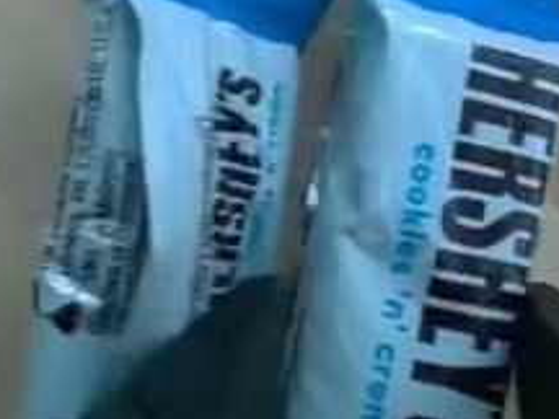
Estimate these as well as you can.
> Checking: how far is the surface at (244,58) from my camera right now?
[1] 4 inches [2] 6 inches [3] 10 inches [4] 16 inches
[1] 4 inches
> Say the depth of the surface at (555,353).
[1] 4 inches [2] 2 inches [3] 8 inches [4] 17 inches
[1] 4 inches
> distance from camera to the surface at (549,221)?
[1] 1 inch [2] 9 inches [3] 4 inches [4] 2 inches
[3] 4 inches
> What's the distance from my viewpoint to the surface at (45,153)?
[1] 3 inches [2] 2 inches [3] 4 inches
[3] 4 inches
> How far does the camera sit from the surface at (29,355)?
[1] 8 inches [2] 1 inch [3] 2 inches [4] 4 inches
[4] 4 inches
> distance the surface at (195,40) and the surface at (45,153)
[1] 2 inches [2] 1 inch [3] 4 inches
[2] 1 inch
> What's the distance to the surface at (65,208) from the camera position?
[1] 4 inches [2] 3 inches [3] 6 inches
[1] 4 inches
> In this photo, does the surface at (195,40) lie less than 8 inches from the point the shot was taken from?
[1] Yes [2] No
[1] Yes
